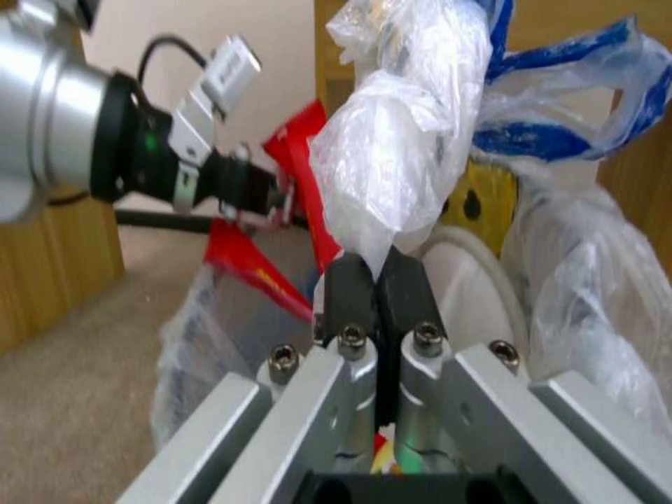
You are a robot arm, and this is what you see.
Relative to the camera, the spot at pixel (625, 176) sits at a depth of 55.5 cm.
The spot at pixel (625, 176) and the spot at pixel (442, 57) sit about 60.3 cm from each other.
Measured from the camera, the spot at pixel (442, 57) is 13.4 cm away.
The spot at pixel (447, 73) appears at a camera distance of 13.4 cm.
